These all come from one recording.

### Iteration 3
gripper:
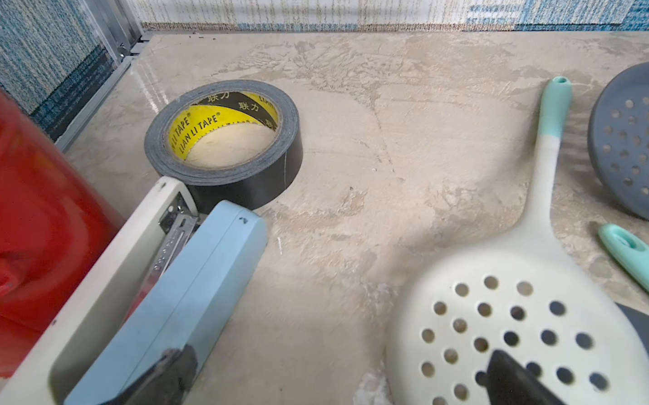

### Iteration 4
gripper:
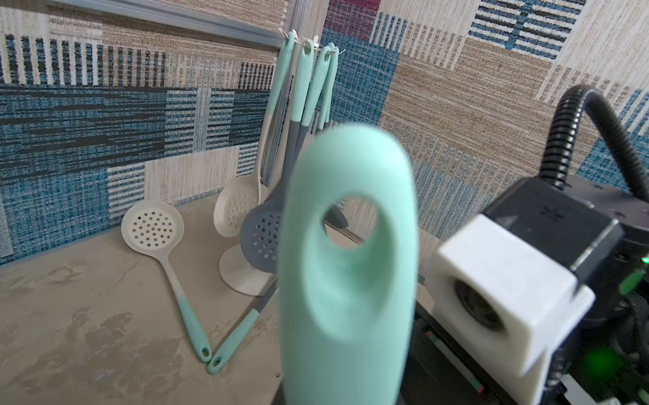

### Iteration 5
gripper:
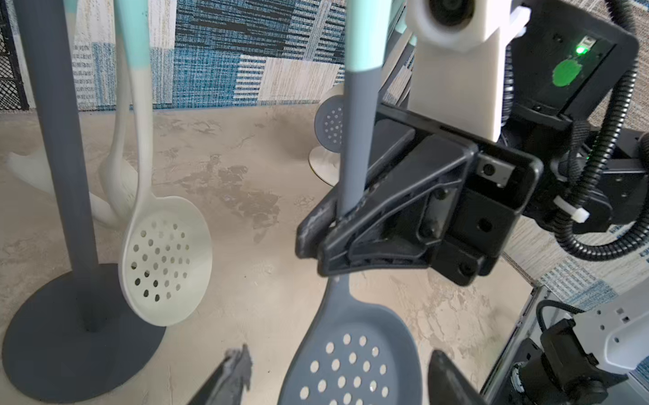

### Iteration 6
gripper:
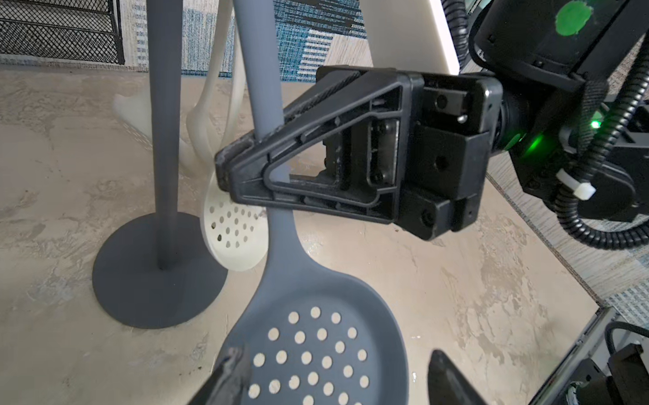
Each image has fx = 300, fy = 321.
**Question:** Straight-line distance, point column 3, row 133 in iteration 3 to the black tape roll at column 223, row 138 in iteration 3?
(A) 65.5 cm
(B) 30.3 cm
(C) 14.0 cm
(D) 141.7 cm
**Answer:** (C) 14.0 cm

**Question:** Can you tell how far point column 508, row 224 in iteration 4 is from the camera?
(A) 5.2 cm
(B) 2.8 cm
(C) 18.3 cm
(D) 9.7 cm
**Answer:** (D) 9.7 cm

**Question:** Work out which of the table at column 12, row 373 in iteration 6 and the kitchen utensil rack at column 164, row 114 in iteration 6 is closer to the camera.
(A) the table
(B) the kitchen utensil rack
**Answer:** (B) the kitchen utensil rack

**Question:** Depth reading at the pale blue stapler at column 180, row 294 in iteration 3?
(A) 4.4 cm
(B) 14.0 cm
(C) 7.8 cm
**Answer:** (B) 14.0 cm

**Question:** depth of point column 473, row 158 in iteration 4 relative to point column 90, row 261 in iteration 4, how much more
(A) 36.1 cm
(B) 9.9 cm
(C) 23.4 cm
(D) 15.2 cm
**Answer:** (B) 9.9 cm

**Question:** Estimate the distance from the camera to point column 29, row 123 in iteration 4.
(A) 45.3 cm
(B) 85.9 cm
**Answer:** (A) 45.3 cm

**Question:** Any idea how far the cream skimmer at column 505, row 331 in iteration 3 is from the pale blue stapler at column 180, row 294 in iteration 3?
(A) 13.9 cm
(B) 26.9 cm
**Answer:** (A) 13.9 cm

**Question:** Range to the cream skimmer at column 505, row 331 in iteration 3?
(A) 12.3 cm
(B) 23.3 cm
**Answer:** (A) 12.3 cm

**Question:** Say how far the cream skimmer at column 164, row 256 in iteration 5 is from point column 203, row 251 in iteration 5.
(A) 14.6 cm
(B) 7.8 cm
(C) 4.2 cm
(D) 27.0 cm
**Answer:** (C) 4.2 cm

